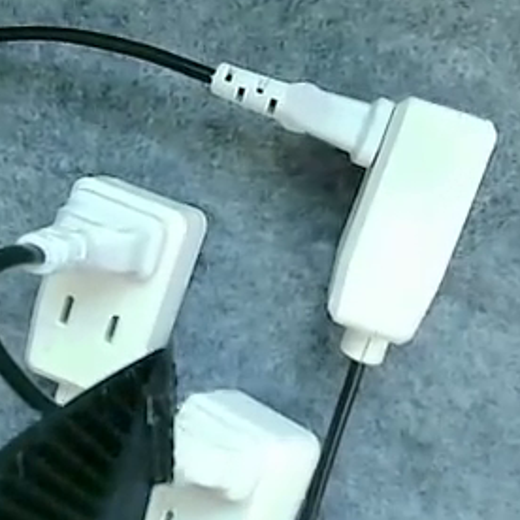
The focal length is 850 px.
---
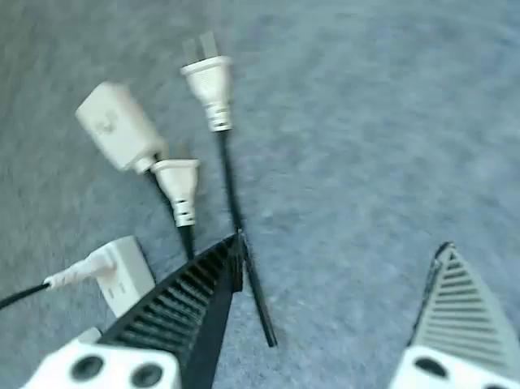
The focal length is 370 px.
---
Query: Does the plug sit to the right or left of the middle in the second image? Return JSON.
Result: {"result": "left"}
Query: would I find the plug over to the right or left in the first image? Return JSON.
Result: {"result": "right"}
